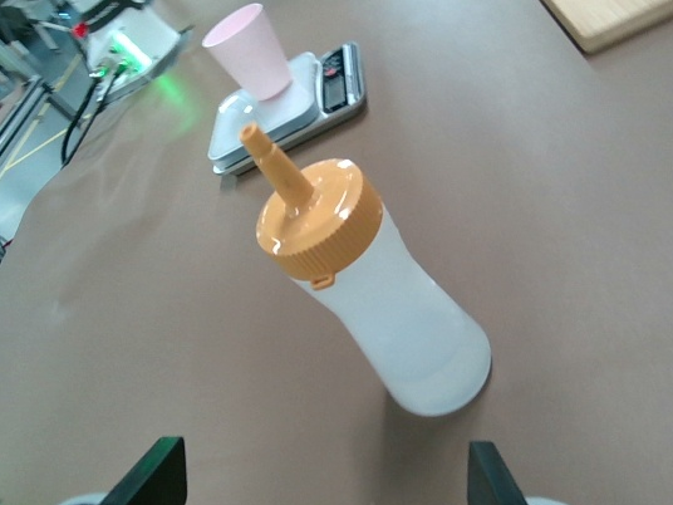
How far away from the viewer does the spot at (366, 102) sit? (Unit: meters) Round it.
0.54 m
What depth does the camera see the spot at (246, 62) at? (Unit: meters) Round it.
0.55 m
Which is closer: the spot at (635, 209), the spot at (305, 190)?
the spot at (305, 190)
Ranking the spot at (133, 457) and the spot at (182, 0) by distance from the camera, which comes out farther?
the spot at (182, 0)
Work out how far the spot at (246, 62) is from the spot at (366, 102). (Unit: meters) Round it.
0.14 m
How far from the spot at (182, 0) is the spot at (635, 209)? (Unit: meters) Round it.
1.37 m
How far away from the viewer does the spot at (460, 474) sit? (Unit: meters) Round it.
0.26 m
